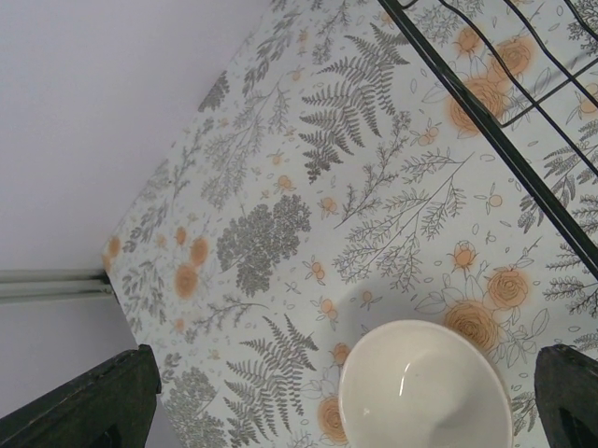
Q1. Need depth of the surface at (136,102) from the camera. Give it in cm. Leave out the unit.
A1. 45.6

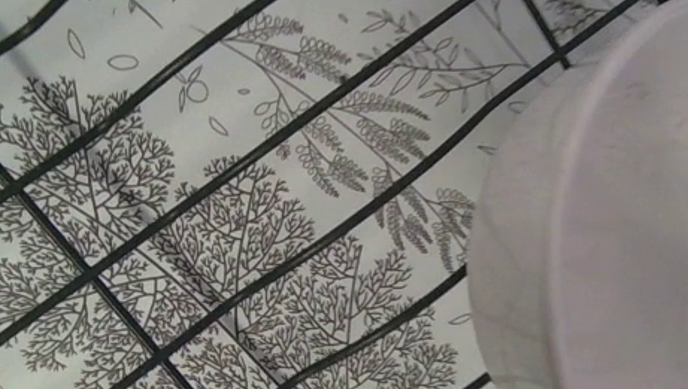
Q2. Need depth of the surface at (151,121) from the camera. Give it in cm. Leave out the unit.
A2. 17.9

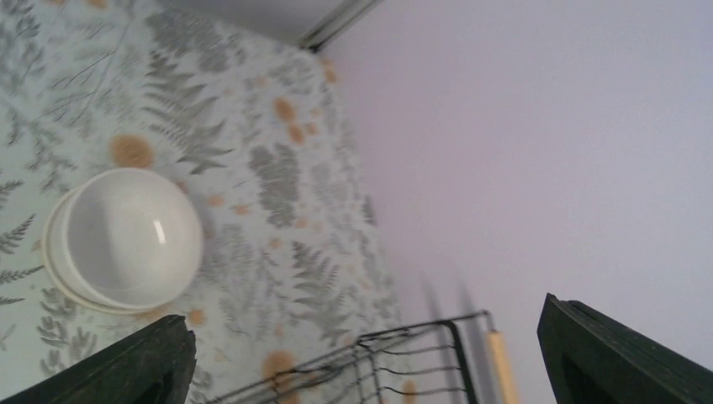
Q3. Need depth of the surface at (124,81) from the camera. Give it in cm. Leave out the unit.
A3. 38.2

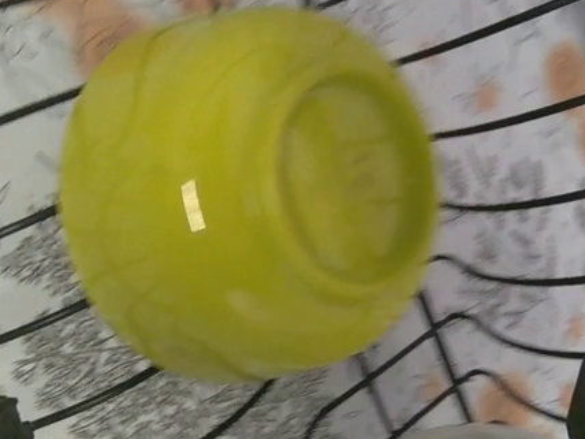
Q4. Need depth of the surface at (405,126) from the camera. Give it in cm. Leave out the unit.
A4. 15.5

